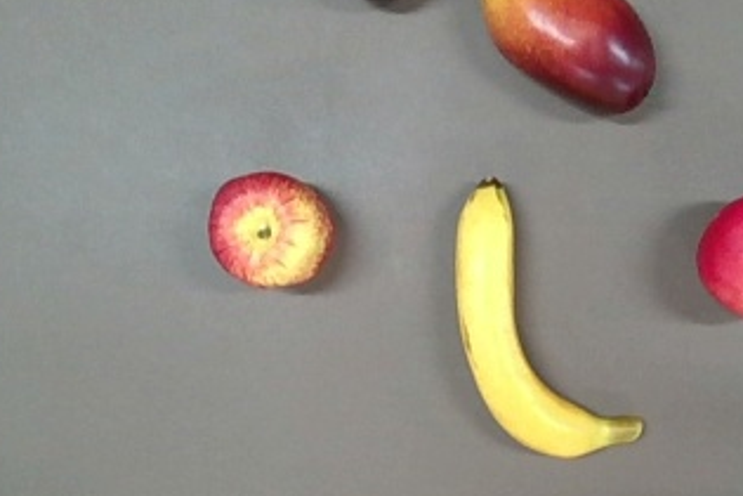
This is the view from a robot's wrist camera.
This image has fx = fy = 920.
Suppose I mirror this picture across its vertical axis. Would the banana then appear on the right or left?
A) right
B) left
B
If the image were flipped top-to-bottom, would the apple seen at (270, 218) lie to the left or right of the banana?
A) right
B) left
B
